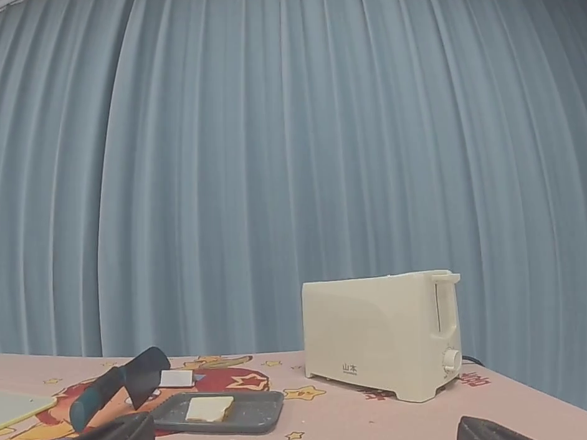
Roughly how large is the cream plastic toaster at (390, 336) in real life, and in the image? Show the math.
Actual size ≈ 23.5 cm
Edges: (304, 338), (459, 335)
Apparent size = √((459 − 304)² + (338 − 335)²) = 155 px
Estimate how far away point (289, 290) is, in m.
1.246
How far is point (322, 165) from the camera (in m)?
1.290
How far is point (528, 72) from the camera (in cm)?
135.2
